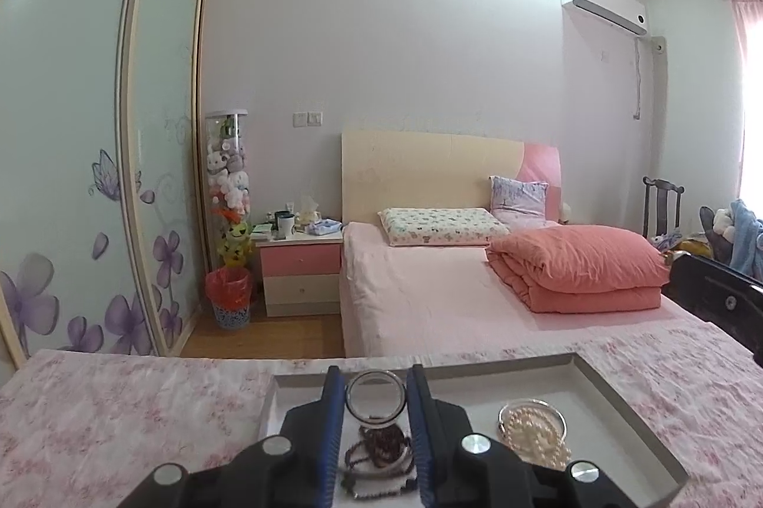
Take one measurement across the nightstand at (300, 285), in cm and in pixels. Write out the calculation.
Real size ~ 45.9 cm
Edge pixels: (299, 233), (302, 314)
Size in pixels = sqrt((302 - 299)**2 + (314 - 233)**2) = 81 px
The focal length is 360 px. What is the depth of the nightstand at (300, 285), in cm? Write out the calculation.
Depth = focal length * real size / size in pixels = 360 * 45.9 / 81 = 204.0 cm
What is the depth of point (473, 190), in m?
2.159
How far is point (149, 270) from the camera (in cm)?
136.7
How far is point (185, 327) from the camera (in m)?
1.757
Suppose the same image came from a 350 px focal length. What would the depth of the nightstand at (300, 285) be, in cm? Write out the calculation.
Depth = focal length * real size / size in pixels = 350 * 45.9 / 81 = 198.3 cm
